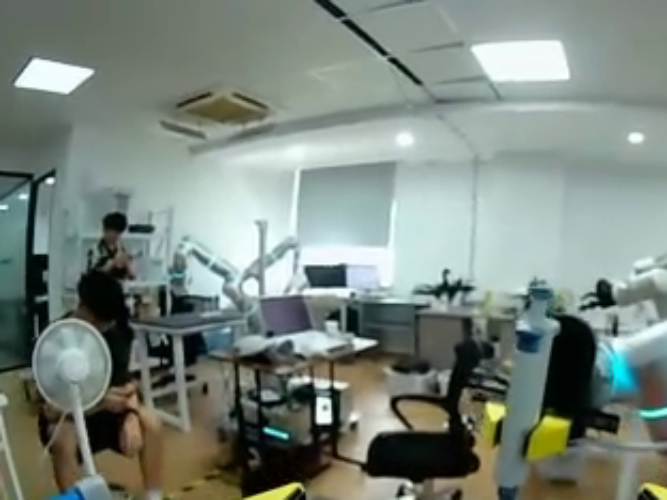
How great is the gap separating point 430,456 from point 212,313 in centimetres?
247.4

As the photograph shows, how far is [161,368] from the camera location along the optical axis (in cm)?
414.3

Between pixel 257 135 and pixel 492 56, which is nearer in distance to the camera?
pixel 492 56

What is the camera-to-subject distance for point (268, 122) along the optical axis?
4.629m

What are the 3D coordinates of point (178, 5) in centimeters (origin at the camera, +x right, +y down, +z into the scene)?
(-99.8, -142.3, 227.7)

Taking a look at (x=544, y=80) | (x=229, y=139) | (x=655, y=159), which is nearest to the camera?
(x=544, y=80)

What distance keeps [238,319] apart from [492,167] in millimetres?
3444

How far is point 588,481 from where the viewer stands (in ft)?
6.555

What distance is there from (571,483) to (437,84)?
3051mm

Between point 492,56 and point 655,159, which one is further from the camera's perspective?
point 655,159

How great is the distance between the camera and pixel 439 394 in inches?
135.72

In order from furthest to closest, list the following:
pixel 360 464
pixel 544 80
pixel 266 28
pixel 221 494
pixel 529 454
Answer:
pixel 544 80 → pixel 266 28 → pixel 360 464 → pixel 221 494 → pixel 529 454

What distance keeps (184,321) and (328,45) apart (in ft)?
7.107

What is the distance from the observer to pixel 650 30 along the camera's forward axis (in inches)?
76.14

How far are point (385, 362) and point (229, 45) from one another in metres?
3.732

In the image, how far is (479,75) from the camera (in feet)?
10.345

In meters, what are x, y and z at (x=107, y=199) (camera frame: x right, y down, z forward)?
(-2.392, -0.595, 4.325)

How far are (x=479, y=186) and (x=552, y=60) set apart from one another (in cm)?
265.8

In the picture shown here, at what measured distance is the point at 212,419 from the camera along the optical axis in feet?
10.502

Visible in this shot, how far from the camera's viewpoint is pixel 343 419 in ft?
9.726

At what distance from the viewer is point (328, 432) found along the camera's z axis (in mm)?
2732

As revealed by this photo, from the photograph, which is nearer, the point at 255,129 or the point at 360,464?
the point at 360,464

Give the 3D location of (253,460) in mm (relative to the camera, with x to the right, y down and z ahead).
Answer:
(-521, 1168, 2408)
